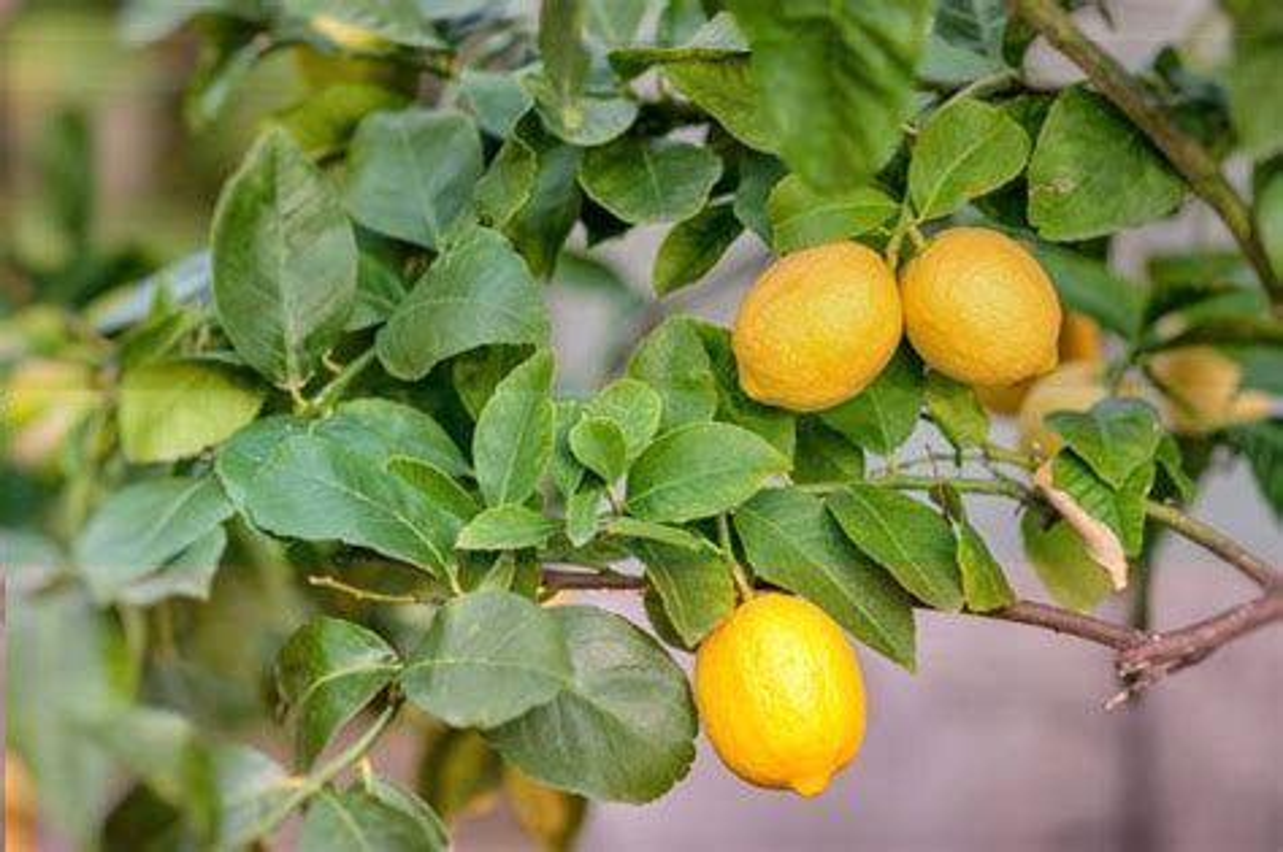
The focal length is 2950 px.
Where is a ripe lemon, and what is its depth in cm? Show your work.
Pixel: (780, 693)
Endpoints: (756, 599), (807, 793)
Size in pixels = √((807 − 756)² + (793 − 599)²) = 201 px
Actual size ≈ 7.5 cm
Distance from the camera = focal length × actual size ÷ size in pixels = 2950 × 7.5 ÷ 201 = 110.1 cm
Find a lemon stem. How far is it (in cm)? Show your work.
Pixel: (732, 561)
Endpoints: (718, 515), (748, 599)
Size in pixels = √((748 − 718)² + (599 − 515)²) = 89 px
Actual size ≈ 3.4 cm
Distance from the camera = focal length × actual size ÷ size in pixels = 2950 × 3.4 ÷ 89 = 112.7 cm
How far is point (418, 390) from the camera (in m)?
1.25
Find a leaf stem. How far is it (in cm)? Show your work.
Pixel: (323, 774)
Endpoints: (247, 839), (399, 707)
Size in pixels = √((399 − 247)² + (839 − 707)²) = 201 px
Actual size ≈ 7.2 cm
Distance from the camera = focal length × actual size ÷ size in pixels = 2950 × 7.2 ÷ 201 = 105.7 cm
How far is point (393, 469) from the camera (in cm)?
111.3
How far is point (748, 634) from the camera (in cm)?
110.1
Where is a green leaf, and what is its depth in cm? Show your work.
Pixel: (282, 263)
Endpoints: (274, 131), (288, 385)
Size in pixels = √((288 − 274)² + (385 − 131)²) = 254 px
Actual size ≈ 10.5 cm
Distance from the camera = focal length × actual size ÷ size in pixels = 2950 × 10.5 ÷ 254 = 121.9 cm
